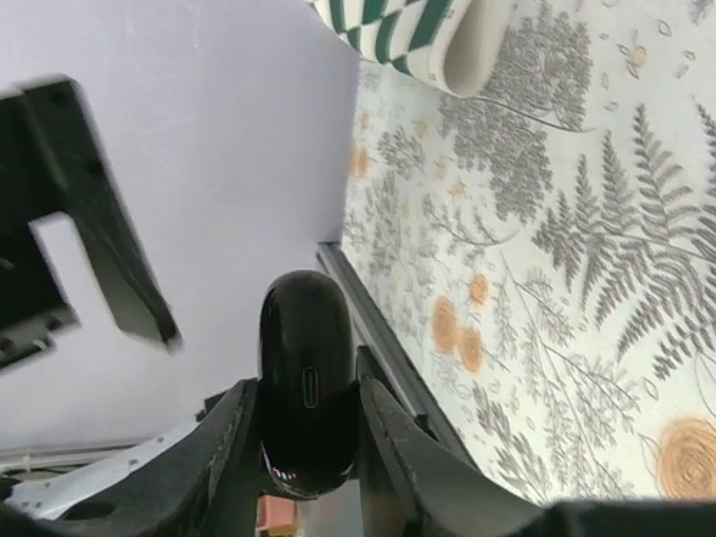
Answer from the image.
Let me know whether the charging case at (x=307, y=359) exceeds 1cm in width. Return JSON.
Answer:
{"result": true}
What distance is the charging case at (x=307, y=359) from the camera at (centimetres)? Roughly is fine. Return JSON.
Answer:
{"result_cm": 13}
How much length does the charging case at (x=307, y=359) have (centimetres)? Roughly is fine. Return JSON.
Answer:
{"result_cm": 5}
